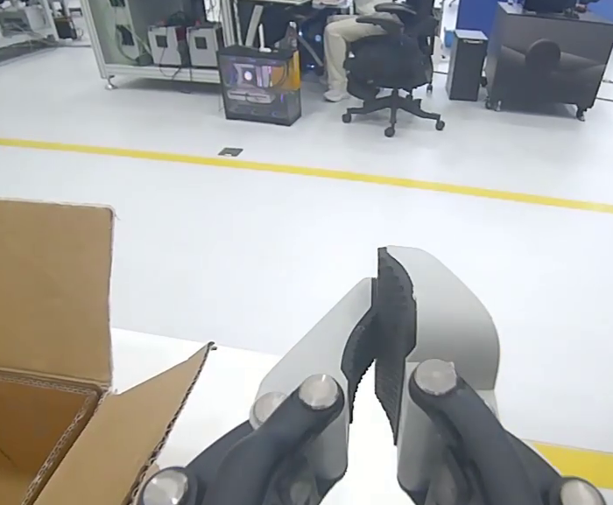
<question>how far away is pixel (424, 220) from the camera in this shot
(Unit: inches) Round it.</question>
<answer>Maybe 74 in.</answer>
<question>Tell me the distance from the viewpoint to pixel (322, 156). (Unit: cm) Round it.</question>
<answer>I'd say 243 cm.</answer>
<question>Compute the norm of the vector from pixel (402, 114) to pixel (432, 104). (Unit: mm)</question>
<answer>I'd say 346 mm.</answer>
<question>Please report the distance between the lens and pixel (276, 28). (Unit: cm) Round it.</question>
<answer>Its depth is about 301 cm.</answer>
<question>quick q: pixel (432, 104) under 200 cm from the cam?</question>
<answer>No.</answer>
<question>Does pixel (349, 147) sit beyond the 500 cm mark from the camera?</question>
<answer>No.</answer>
